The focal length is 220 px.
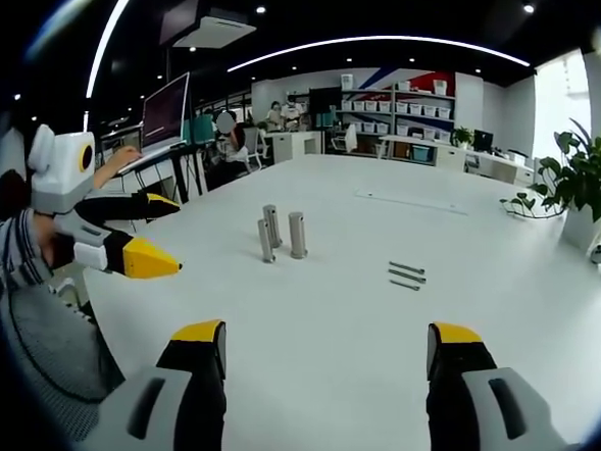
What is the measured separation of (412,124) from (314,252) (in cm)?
535.6

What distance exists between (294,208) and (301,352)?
1.101 feet

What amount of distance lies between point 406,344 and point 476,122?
225.21 inches

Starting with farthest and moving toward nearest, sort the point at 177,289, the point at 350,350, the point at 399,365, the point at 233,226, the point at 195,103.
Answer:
the point at 195,103, the point at 233,226, the point at 177,289, the point at 350,350, the point at 399,365

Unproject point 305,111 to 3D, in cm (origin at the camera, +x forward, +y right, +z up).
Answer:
(435.8, 8.2, 254.5)

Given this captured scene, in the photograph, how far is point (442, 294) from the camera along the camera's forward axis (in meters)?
0.210

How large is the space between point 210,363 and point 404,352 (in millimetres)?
162

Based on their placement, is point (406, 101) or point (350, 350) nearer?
point (350, 350)

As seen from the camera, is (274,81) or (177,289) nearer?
(177,289)

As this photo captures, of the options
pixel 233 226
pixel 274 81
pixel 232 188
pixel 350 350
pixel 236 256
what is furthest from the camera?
pixel 274 81

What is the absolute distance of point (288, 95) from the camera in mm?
5212

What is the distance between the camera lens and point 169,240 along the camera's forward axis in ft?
1.219

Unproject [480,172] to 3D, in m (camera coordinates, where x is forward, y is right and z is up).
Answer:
(3.064, 3.502, 1.071)

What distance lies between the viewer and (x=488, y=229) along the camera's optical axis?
1.104ft

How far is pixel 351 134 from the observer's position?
4410 millimetres

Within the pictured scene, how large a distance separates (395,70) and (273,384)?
623.0 cm

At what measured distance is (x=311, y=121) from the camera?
13.104 feet

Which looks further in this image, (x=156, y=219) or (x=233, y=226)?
(x=156, y=219)

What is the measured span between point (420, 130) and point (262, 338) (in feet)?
18.004

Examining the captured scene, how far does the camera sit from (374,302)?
0.715ft

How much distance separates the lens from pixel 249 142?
2.599 m

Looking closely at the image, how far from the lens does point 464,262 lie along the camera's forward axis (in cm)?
25.5

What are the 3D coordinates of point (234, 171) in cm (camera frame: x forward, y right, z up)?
(239.1, -77.9, 62.5)
